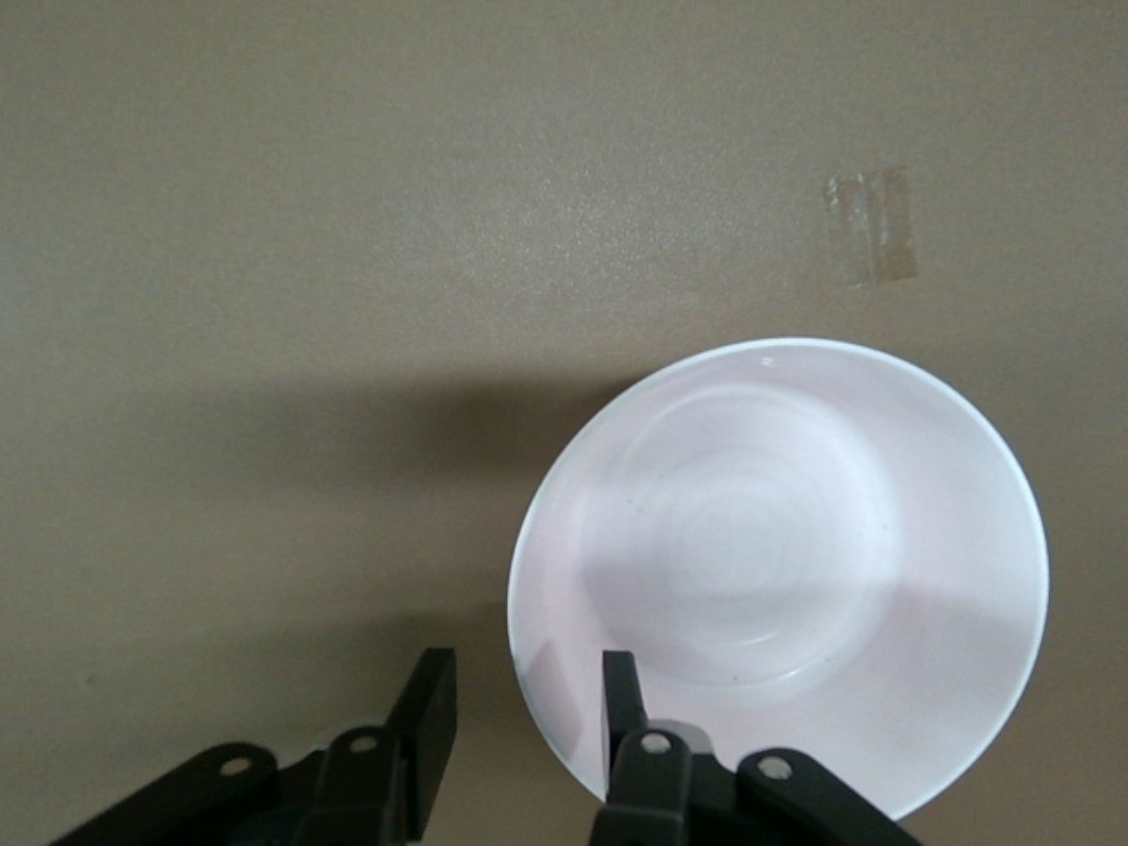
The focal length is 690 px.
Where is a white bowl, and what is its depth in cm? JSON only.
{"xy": [788, 520], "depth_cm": 19.1}
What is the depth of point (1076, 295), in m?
0.18
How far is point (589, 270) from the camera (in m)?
0.18
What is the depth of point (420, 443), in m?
0.19
